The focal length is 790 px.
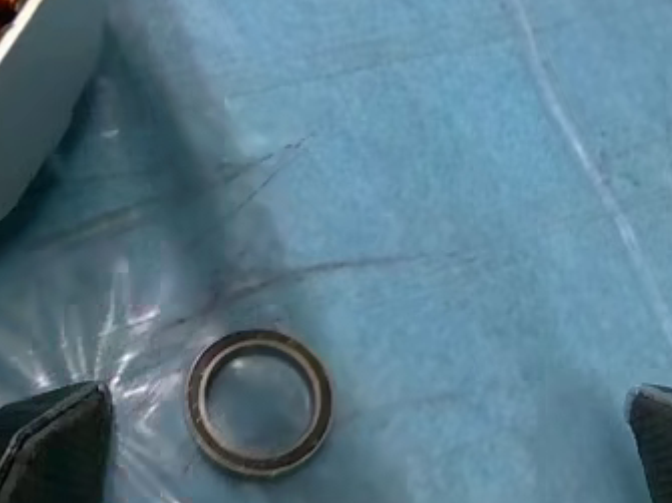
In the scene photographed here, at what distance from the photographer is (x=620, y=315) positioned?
126mm

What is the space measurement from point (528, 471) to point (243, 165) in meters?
0.061

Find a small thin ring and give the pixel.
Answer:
[259,403]

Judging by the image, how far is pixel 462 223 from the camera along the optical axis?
12.7 centimetres

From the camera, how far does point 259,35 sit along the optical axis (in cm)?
13.4

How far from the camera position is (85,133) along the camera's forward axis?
0.386ft

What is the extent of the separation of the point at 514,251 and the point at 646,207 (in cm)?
2.8

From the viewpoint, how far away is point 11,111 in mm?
88

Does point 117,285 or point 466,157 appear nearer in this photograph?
point 117,285

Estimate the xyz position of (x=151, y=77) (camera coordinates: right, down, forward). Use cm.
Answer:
(-2.9, -2.7, 12.5)

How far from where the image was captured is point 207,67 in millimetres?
128

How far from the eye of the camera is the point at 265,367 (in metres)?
0.107

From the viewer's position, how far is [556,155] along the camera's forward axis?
0.453ft

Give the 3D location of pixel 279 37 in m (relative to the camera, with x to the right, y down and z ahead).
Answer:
(-0.010, -0.035, 0.135)

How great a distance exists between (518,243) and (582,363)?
0.069 feet

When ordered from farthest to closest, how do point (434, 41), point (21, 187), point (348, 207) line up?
point (434, 41)
point (348, 207)
point (21, 187)

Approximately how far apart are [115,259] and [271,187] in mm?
26

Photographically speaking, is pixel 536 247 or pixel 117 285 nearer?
pixel 117 285
